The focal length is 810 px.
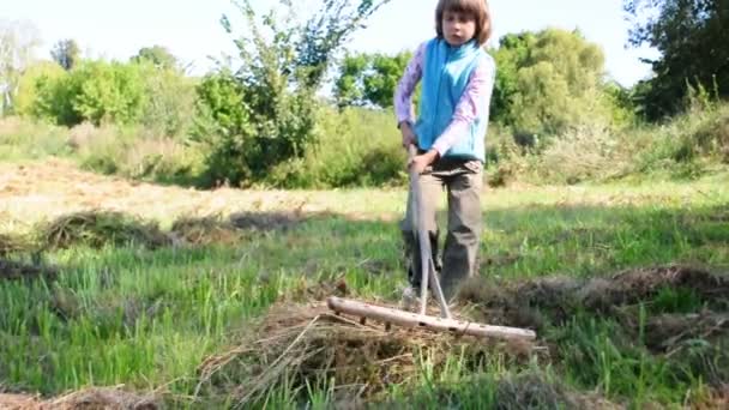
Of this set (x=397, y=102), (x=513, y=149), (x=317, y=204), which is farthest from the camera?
(x=513, y=149)

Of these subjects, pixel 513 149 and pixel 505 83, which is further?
pixel 505 83

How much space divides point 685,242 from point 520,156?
12.5 metres

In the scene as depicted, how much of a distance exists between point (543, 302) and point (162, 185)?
1601 centimetres

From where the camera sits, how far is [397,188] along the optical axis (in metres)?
15.9

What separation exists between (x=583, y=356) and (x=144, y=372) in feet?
4.67

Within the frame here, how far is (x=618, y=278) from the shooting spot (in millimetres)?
3508

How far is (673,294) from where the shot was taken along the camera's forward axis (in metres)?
3.29

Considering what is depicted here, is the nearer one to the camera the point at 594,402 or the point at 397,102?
the point at 594,402

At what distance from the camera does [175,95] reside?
27031 mm

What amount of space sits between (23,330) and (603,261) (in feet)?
9.54

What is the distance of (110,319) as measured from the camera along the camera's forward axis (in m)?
3.30

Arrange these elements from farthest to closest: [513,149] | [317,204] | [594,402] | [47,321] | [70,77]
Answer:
[70,77] → [513,149] → [317,204] → [47,321] → [594,402]

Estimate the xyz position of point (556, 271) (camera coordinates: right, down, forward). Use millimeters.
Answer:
(985, 341, 4172)

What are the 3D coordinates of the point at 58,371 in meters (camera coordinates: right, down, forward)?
(-1.00, 0.54, 2.66)

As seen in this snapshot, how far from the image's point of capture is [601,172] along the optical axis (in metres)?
15.2

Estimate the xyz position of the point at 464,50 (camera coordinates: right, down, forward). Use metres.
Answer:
(0.46, -0.71, 3.78)

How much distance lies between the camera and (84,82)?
121 ft

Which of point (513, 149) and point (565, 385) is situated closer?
point (565, 385)

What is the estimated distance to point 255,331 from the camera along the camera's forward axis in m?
2.69

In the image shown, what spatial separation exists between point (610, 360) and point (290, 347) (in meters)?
1.02

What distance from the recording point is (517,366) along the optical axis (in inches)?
101

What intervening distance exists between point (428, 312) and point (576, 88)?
36.1 m
